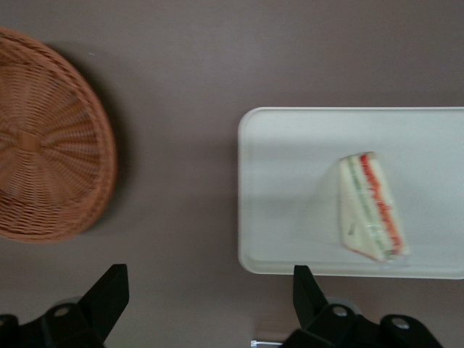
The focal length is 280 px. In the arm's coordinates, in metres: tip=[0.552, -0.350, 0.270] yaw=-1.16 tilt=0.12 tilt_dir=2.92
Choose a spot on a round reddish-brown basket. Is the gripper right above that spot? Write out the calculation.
Round reddish-brown basket: at (43, 152)
Going straight down, the gripper lands at: (237, 166)
Offset right in the image ~ -0.290 m
Offset up in the image ~ 0.024 m
Image right, in the arm's axes = (cos(yaw), sin(yaw)) = (cos(-1.16), sin(-1.16)) = (0.399, -0.917)
Image up, in the arm's axes = (-sin(yaw), cos(yaw)) = (0.917, 0.399)
Move = offset right * image right + offset up * image up = -0.290 * (0.399, -0.917) + 0.024 * (0.917, 0.399) = (-0.094, 0.276) m
Goal = tip + move = (0.552, -0.350) + (-0.094, 0.276) = (0.458, -0.074) m
Distance to move = sqrt((-0.094)**2 + 0.276**2) = 0.292 m
Lined up (within 0.02 m)? 0.292 >= 0.02, so no
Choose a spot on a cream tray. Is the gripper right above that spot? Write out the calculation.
Cream tray: at (290, 188)
Going straight down, the gripper lands at: (237, 166)
Offset right in the image ~ 0.078 m
Offset up in the image ~ -0.035 m
Image right, in the arm's axes = (cos(yaw), sin(yaw)) = (cos(-1.16), sin(-1.16)) = (0.399, -0.917)
Image up, in the arm's axes = (-sin(yaw), cos(yaw)) = (0.917, 0.399)
Move = offset right * image right + offset up * image up = 0.078 * (0.399, -0.917) + (-0.035) * (0.917, 0.399) = (-0.001, -0.085) m
Goal = tip + move = (0.552, -0.350) + (-0.001, -0.085) = (0.551, -0.435) m
Distance to move = sqrt((-0.001)**2 + (-0.085)**2) = 0.085 m
Lined up (within 0.02 m)? 0.085 >= 0.02, so no
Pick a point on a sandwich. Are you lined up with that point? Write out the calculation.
Sandwich: at (372, 206)
Going straight down, the gripper lands at: (237, 166)
Offset right in the image ~ 0.173 m
Offset up in the image ~ -0.037 m
Image right, in the arm's axes = (cos(yaw), sin(yaw)) = (cos(-1.16), sin(-1.16)) = (0.399, -0.917)
Image up, in the arm's axes = (-sin(yaw), cos(yaw)) = (0.917, 0.399)
Move = offset right * image right + offset up * image up = 0.173 * (0.399, -0.917) + (-0.037) * (0.917, 0.399) = (0.035, -0.173) m
Goal = tip + move = (0.552, -0.350) + (0.035, -0.173) = (0.587, -0.523) m
Distance to move = sqrt(0.035**2 + (-0.173)**2) = 0.177 m
Lined up (within 0.02 m)? 0.177 >= 0.02, so no
